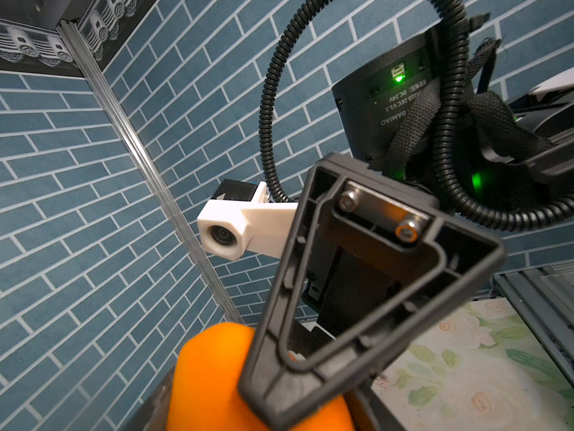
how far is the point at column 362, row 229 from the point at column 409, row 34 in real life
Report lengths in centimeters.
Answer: ~51.9 centimetres.
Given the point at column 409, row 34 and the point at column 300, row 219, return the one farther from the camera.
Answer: The point at column 409, row 34.
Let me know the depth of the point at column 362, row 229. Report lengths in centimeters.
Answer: ~9.0 centimetres.
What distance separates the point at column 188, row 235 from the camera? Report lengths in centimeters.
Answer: ~74.5 centimetres.
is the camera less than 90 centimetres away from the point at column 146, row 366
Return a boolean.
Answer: True
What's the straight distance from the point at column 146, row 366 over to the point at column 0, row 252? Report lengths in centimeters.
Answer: ~36.6 centimetres.
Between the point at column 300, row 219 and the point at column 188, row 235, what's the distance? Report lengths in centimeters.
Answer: ~73.5 centimetres.
